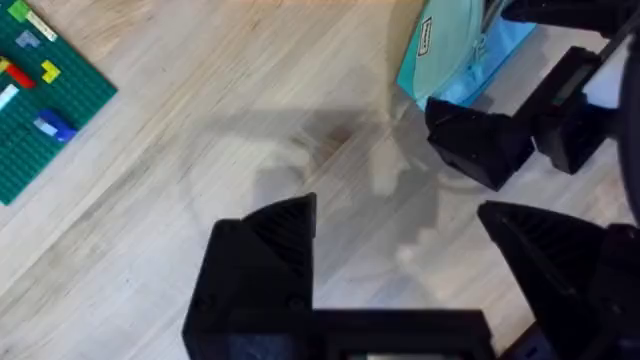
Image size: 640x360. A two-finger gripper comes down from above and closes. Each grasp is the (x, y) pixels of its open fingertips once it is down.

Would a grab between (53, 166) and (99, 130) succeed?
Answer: No

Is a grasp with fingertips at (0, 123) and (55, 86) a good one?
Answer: No

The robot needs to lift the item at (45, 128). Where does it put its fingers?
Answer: [[43, 137], [70, 109]]

